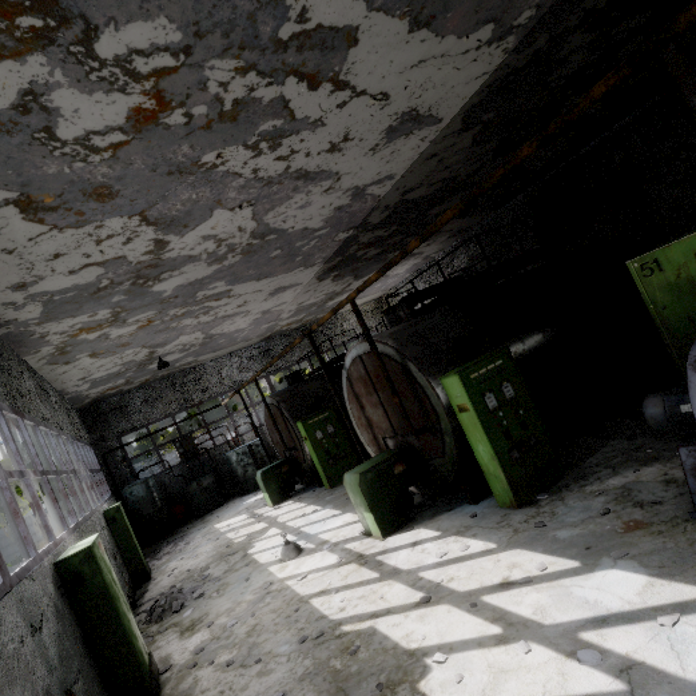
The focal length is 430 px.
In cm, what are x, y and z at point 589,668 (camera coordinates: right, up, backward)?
(207, -277, -367)

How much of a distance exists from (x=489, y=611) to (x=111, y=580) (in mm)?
5446

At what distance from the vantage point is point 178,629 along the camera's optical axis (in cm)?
784

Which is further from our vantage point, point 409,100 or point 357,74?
point 409,100

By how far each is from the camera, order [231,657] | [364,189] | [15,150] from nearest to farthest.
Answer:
[15,150], [231,657], [364,189]

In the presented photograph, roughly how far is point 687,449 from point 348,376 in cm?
634

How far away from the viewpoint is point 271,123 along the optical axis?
6294 millimetres

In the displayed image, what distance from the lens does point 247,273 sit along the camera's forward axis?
467 inches

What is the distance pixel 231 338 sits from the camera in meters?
19.3

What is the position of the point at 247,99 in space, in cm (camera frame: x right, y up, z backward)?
(-131, 317, -561)

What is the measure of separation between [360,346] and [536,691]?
658 centimetres

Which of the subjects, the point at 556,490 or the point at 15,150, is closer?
the point at 15,150

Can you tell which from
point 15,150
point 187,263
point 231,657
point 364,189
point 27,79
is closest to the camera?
point 27,79

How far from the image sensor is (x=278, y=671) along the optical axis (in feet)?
17.4

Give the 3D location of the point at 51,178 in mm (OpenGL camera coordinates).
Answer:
(-3701, 2097, -5200)

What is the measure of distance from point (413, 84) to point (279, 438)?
11.3 metres

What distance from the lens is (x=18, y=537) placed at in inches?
198

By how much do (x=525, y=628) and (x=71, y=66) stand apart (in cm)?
716

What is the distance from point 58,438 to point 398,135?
11077mm

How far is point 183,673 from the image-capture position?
6172 mm

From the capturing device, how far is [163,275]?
944 centimetres

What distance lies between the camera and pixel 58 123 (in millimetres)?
4541
